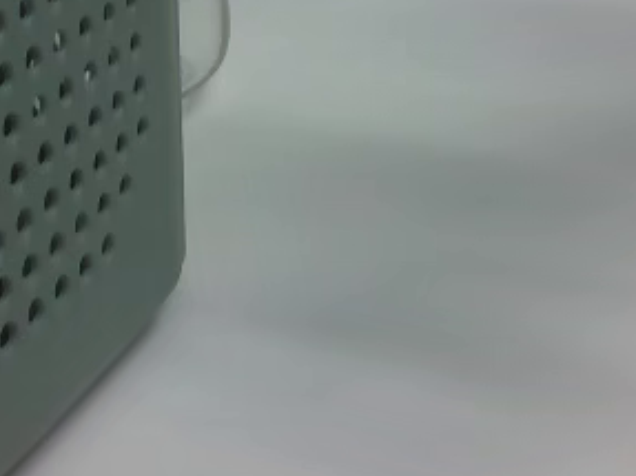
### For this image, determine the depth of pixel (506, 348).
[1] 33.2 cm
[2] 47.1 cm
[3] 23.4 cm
[1]

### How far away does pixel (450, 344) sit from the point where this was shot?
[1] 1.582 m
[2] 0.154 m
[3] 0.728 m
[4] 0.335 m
[4]

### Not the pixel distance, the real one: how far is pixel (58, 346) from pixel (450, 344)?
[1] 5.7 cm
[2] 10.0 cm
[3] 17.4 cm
[2]

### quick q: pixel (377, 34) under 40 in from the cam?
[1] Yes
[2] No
[1]

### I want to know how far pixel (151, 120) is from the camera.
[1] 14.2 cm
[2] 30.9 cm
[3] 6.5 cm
[2]

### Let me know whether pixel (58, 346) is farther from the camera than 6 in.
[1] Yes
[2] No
[1]

